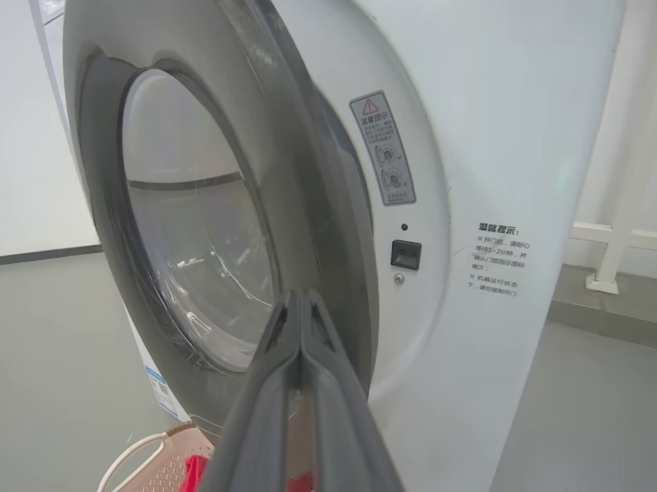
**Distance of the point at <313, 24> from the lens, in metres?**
It's 0.259 m away.

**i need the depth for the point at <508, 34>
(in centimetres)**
The point at <508, 34> sits about 19.6 cm away.

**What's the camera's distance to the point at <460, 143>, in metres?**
0.223 m.

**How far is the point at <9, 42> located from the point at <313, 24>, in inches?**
Roughly 70.1 in.

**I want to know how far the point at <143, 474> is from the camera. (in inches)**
Approximately 17.4 in.

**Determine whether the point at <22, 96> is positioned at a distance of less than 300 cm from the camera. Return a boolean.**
true

